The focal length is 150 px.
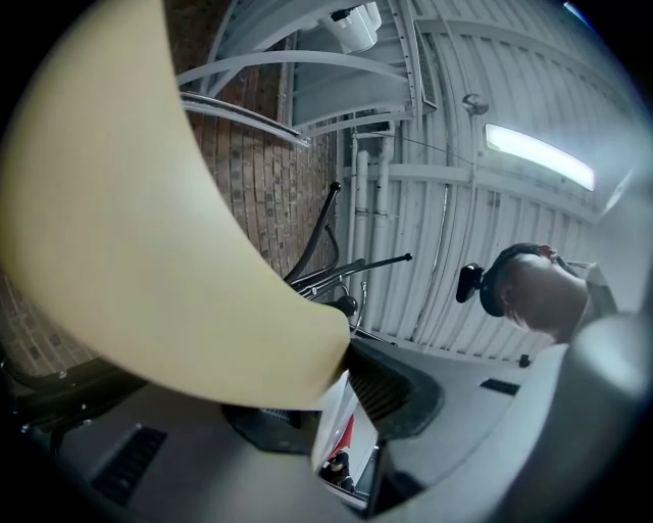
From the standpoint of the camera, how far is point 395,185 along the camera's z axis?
1387 millimetres

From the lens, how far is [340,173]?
4.403 ft

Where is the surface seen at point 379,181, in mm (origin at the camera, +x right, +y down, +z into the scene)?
(402, -641, 1095)

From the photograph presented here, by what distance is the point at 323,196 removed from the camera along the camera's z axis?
1.19 meters

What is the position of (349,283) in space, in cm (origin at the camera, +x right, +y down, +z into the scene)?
(21.5, 20.7, 151.8)

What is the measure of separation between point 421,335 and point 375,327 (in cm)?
60.4

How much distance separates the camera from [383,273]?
5.615ft

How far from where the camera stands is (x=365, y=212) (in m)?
1.25

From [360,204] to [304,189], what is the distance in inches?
19.34

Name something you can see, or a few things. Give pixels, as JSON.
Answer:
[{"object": "hanger", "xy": [153, 203]}]

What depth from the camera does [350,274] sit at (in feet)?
1.33

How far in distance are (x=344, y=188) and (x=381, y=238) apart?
0.61 m

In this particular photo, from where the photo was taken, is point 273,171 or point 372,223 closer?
point 273,171

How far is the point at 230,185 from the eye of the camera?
21.96 inches

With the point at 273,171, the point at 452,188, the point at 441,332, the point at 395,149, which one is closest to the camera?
the point at 273,171

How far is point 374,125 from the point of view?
3.578ft

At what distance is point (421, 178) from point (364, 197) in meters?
0.58

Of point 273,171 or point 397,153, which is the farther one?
point 397,153
